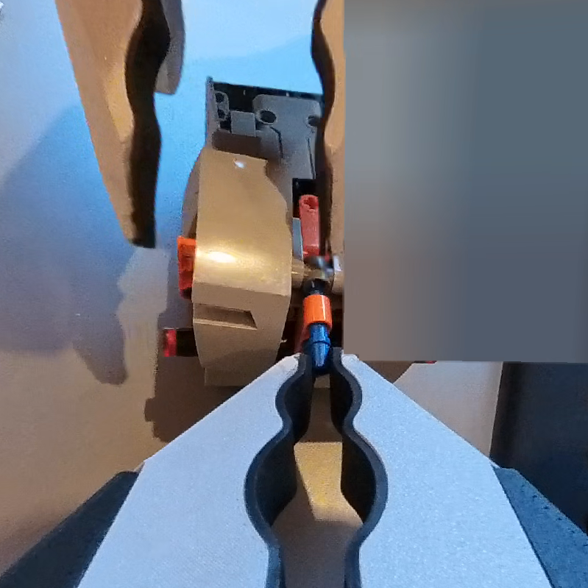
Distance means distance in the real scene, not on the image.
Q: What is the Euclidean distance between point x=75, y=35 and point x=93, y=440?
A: approximately 10.1 centimetres
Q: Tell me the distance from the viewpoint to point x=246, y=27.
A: approximately 32.0 centimetres
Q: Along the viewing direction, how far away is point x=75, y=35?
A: approximately 15.1 centimetres
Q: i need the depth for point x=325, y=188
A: approximately 14.9 centimetres
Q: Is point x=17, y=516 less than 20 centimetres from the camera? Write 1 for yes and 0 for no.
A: 1
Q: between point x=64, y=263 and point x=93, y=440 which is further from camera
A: point x=64, y=263
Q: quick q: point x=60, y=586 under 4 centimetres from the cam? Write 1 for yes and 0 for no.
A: 0
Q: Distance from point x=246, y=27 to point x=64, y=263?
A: approximately 16.9 centimetres
